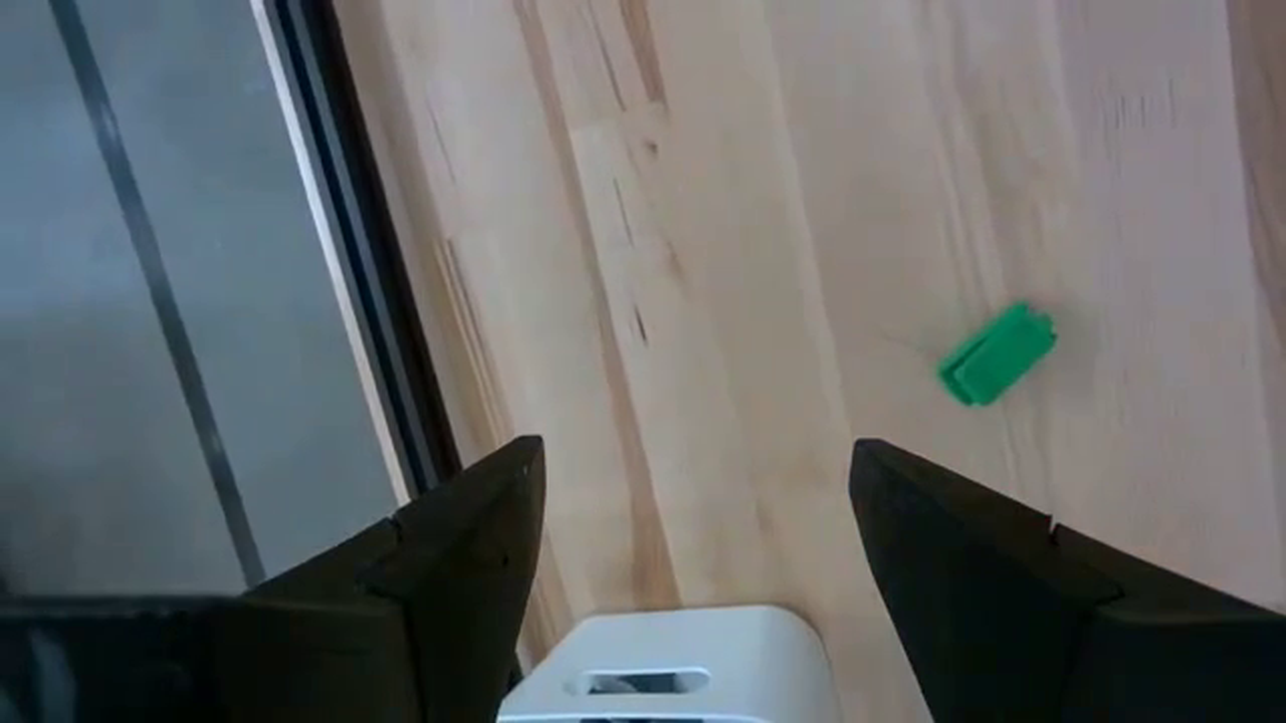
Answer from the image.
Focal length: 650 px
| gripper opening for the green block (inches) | 0.8 |
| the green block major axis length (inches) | 1.6 |
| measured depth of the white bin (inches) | 9.6 |
